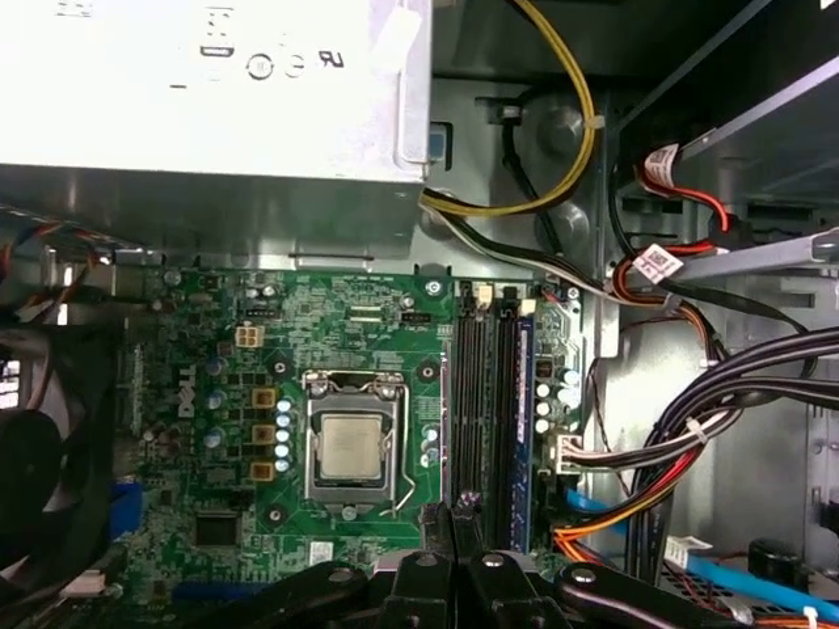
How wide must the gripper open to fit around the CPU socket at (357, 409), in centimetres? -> 4.7 cm
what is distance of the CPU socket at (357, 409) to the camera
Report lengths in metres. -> 0.260 m
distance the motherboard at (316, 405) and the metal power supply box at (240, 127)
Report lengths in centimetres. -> 16.2 cm
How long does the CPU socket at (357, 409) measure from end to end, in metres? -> 0.066 m
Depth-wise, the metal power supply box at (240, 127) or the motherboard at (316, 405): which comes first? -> the metal power supply box
